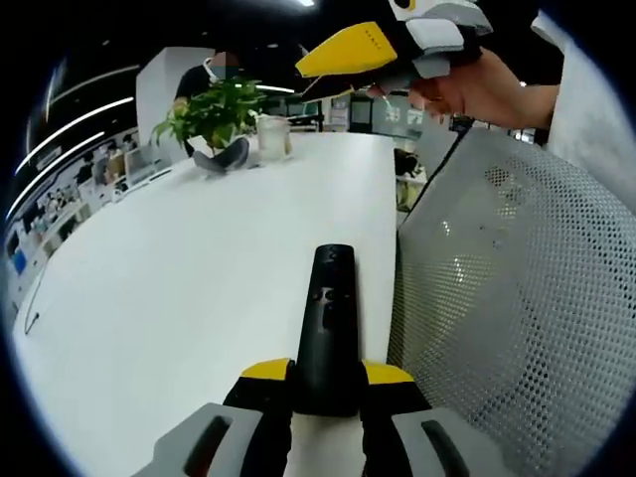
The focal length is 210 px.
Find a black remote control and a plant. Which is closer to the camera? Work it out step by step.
Black remote control: pixel (325, 378), depth ≈ 9.9 cm
Plant: pixel (222, 113), depth ≈ 44.0 cm
Compare the depths: 9.9 < 44.0
Closer: black remote control
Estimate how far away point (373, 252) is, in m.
0.22
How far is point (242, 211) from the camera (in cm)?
30.2
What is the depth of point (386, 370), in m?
0.09
